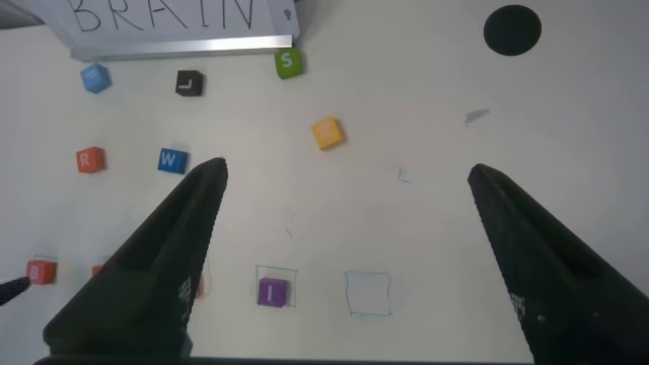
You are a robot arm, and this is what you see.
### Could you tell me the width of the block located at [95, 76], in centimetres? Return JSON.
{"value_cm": 3.6}

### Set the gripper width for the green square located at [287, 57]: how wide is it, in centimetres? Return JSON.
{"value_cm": 3.1}

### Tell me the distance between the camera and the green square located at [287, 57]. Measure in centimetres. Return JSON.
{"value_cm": 39.7}

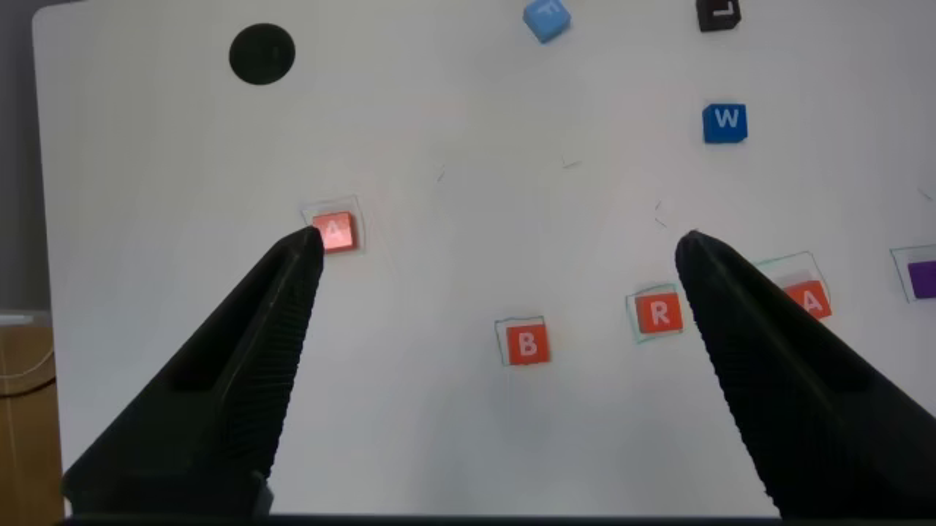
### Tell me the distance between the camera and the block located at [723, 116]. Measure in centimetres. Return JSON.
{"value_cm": 39.2}

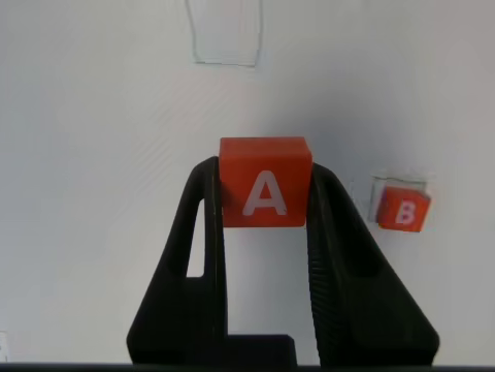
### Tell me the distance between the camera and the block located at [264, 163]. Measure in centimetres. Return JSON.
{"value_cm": 10.4}

